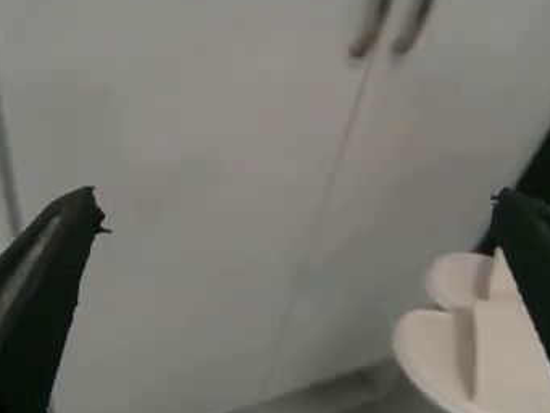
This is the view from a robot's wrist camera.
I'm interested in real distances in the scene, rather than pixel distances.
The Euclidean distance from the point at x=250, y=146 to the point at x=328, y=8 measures 4.3 in.
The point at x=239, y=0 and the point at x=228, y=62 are 1.5 in apart.
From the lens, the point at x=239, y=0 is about 12.9 in away.
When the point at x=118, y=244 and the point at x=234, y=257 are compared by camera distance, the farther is the point at x=234, y=257.
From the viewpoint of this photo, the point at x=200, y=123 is 14.3 in away.
